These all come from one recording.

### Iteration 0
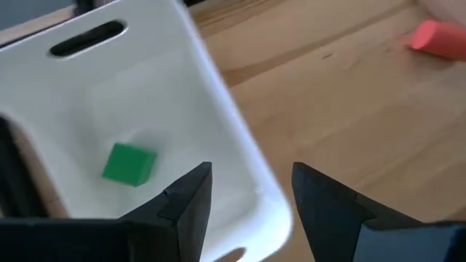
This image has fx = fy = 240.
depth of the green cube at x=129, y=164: 20cm

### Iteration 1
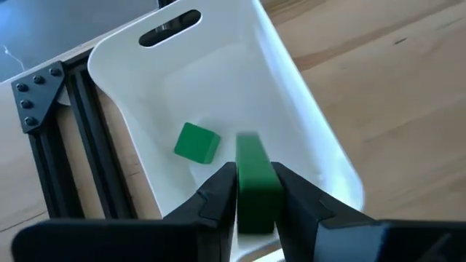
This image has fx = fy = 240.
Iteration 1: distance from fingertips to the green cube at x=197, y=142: 11cm

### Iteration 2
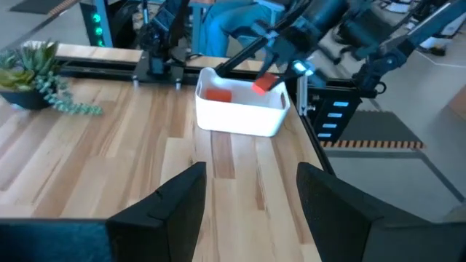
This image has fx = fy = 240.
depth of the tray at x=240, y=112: 48cm
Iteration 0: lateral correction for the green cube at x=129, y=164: left: 10cm
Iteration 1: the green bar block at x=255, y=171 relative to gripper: left: 0cm, up: 1cm, back: 2cm
